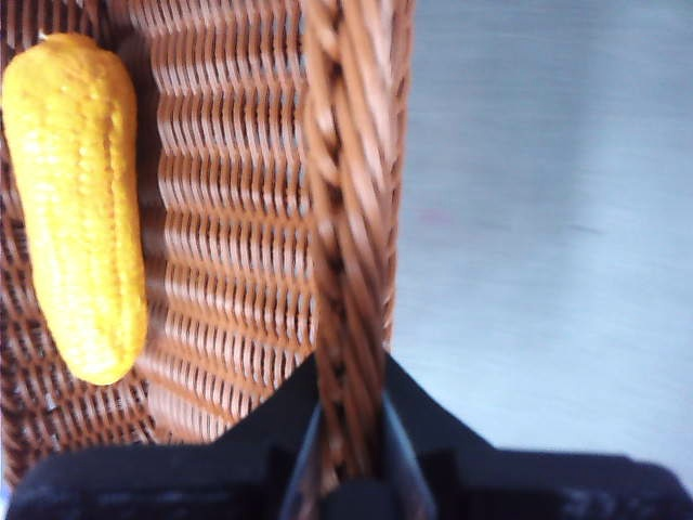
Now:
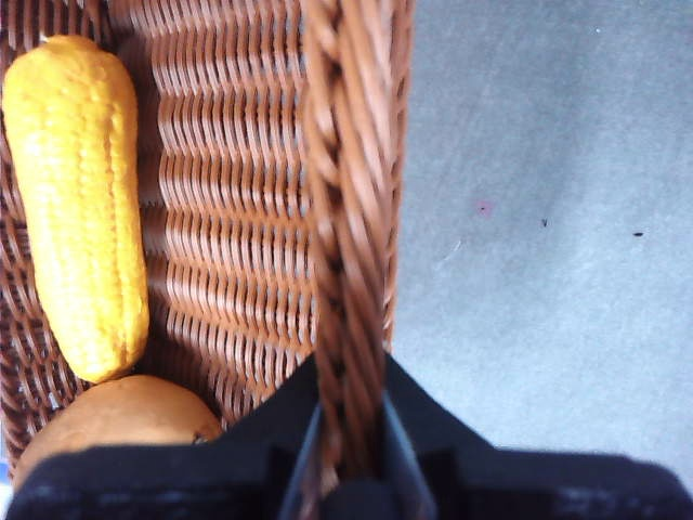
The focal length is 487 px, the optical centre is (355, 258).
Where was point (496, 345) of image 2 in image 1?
[465, 351]
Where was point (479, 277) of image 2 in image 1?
[442, 286]
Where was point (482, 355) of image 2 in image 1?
[453, 363]
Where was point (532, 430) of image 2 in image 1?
[509, 434]
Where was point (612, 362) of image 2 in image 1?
[582, 361]
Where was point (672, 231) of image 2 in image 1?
[628, 226]
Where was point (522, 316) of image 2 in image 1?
[488, 321]
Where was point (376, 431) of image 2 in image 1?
on the gripper
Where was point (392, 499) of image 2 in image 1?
on the gripper
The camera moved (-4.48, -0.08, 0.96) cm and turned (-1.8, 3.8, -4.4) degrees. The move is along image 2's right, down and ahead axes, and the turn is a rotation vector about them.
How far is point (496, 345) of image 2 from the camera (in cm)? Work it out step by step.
Match in image 1: (465, 351)
Lens distortion: small
Without the rotation = (465, 351) rotated by (1.8, -3.8, 4.4) degrees = (424, 341)
Shift in x = 424 - 496 = -72 px
Pixels from centre = 424 - 355 = 69 px
Depth = (focal length · move right - pixels from centre · move ahead) / shift = (487 · (-4.48) - 69 · 0.96) / (-72) = (-2181.76 - 66.24) / (-72) = -2248 / (-72) = 31.2 cm
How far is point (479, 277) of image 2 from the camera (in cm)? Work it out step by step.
Match in image 1: (442, 286)
Lens distortion: small
Without the rotation = (442, 286) rotated by (1.8, -3.8, 4.4) degrees = (407, 276)
Shift in x = 407 - 479 = -72 px
Pixels from centre = 407 - 355 = 52 px
Depth = (focal length · move right - pixels from centre · move ahead) / shift = (487 · (-4.48) - 52 · 0.96) / (-72) = (-2181.76 - 49.92) / (-72) = -2231.68 / (-72) = 31.0 cm
